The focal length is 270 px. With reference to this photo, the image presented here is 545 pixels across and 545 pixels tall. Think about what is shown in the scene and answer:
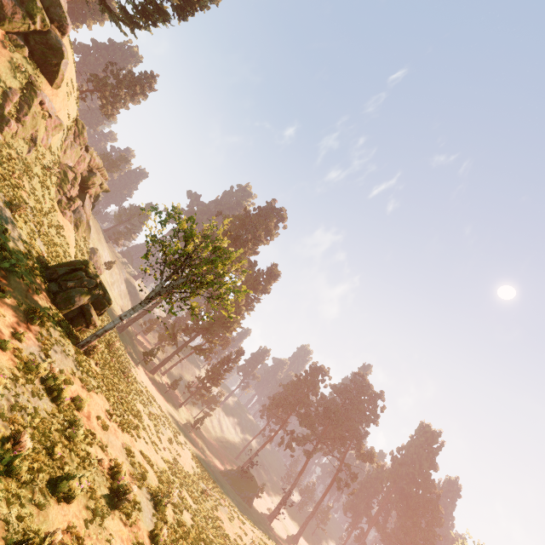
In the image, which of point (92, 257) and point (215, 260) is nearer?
point (215, 260)

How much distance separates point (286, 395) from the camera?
60000mm

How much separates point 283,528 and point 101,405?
65.0 meters

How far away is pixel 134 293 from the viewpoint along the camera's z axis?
3140 inches

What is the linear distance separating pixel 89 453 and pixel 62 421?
1.33 m

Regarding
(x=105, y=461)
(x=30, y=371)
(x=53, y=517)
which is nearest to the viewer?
(x=53, y=517)

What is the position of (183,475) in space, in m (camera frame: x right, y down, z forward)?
(-6.97, 15.91, 21.34)

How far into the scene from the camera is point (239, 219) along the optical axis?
6044 cm

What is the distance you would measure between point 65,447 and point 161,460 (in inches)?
551

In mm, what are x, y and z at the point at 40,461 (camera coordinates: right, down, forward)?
(-5312, 4338, 6238)

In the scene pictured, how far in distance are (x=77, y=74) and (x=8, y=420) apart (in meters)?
103

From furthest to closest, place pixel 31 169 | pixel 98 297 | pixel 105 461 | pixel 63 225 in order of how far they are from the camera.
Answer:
pixel 63 225 → pixel 31 169 → pixel 98 297 → pixel 105 461

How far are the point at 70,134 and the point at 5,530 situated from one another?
27331 millimetres

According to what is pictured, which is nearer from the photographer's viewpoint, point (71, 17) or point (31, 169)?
point (31, 169)

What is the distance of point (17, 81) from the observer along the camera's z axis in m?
16.3

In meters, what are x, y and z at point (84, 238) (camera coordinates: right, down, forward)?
(-19.51, -3.58, 28.31)

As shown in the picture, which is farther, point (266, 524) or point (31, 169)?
point (266, 524)

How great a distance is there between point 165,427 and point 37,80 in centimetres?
3016

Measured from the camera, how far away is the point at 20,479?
5.61 metres

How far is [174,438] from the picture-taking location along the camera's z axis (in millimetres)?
28609

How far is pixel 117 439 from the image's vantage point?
1159 cm

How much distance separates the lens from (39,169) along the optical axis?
19469 mm

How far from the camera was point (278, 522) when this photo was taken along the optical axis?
57.2 metres
